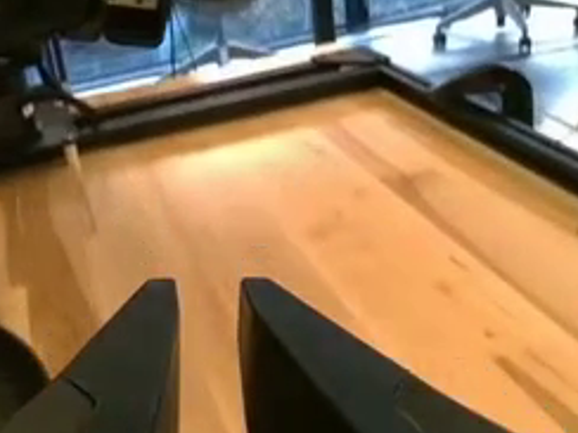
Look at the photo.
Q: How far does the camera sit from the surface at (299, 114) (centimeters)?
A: The surface at (299, 114) is at a depth of 74.2 centimeters.
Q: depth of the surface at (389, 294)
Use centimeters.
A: Looking through the camera, the surface at (389, 294) is about 45.9 centimeters away.
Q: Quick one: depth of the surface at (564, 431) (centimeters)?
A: From where the picture was taken, the surface at (564, 431) is about 35.8 centimeters away.
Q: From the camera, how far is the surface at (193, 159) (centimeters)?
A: The estimated depth of the surface at (193, 159) from the camera is 66.2 centimeters.
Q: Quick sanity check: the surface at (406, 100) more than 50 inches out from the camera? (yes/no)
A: no
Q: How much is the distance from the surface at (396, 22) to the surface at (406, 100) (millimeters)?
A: From the surface at (396, 22) to the surface at (406, 100) it is 3397 millimeters.
